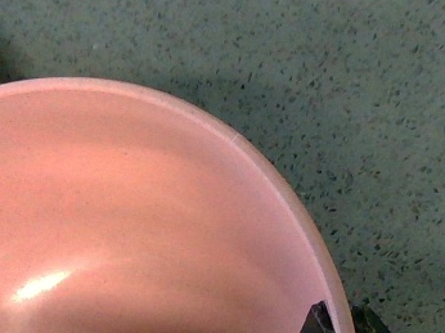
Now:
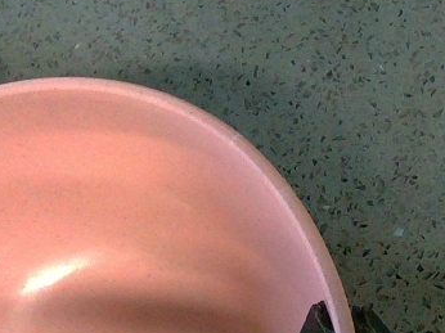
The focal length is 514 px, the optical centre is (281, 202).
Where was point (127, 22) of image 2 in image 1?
[141, 28]
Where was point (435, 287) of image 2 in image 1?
[389, 263]
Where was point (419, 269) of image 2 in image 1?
[377, 248]
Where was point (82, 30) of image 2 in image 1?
[101, 32]
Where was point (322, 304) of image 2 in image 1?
on the gripper
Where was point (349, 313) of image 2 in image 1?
on the gripper
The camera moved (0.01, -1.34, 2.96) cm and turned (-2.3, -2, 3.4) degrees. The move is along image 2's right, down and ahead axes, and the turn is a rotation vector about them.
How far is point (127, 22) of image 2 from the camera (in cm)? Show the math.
In image 1: (141, 28)
Lens distortion: small
With the camera's turn undone = (141, 28) rotated by (2.3, 2, -3.4) degrees = (148, 15)
Shift in x = 148 - 127 = 21 px
Pixels from centre = 148 - 281 = -133 px
Depth = (focal length · move right - pixels from centre · move ahead) / shift = (514 · 0.01 - (-133) · 2.96) / 21 = (5.14 - (-393.68)) / 21 = 398.82 / 21 = 19.0 cm
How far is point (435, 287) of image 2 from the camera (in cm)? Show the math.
In image 1: (389, 263)
Lens distortion: small
With the camera's turn undone = (389, 263) rotated by (2.3, 2, -3.4) degrees = (410, 236)
Shift in y = 236 - 287 = -51 px
Pixels from centre = 236 - 202 = 34 px
Depth = (focal length · move down - pixels from centre · move ahead) / shift = (514 · (-1.34) - 34 · 2.96) / (-51) = (-688.76 - 100.64) / (-51) = -789.4 / (-51) = 15.5 cm
